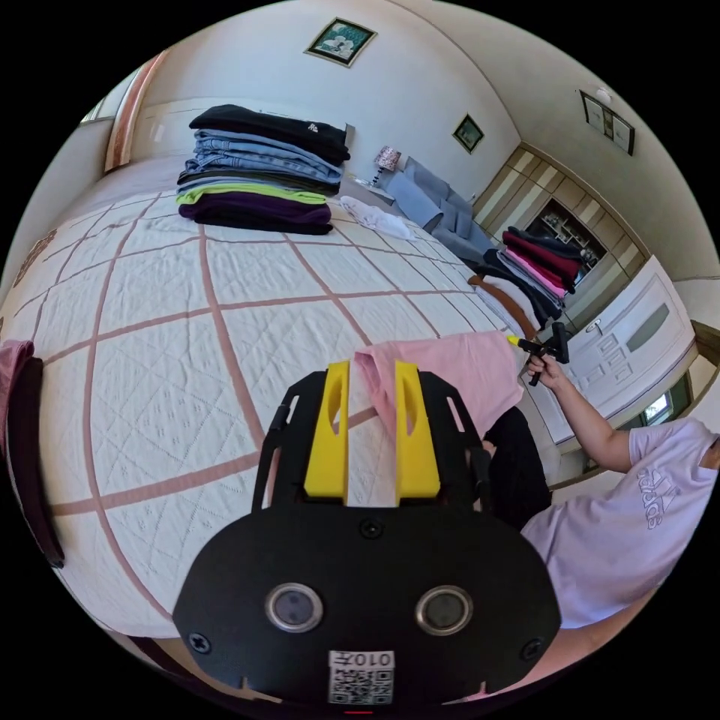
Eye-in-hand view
Query: Find the distance between pixel (379, 328) and the camera. Tell me briefly.
Result: Close to 34.8 centimeters.
Query: Work out how far pixel (430, 419) is from the camera's viewpoint. Tell me briefly.
Result: I'd estimate 8.4 centimeters.
Query: Who is nearer to the camera, pixel (263, 352) or pixel (325, 450)? Tell me briefly.
Result: It looks like pixel (325, 450) is nearer.
Query: Camera-to-pixel (213, 314) range? Tell me briefly.
Result: Around 22.8 centimeters.
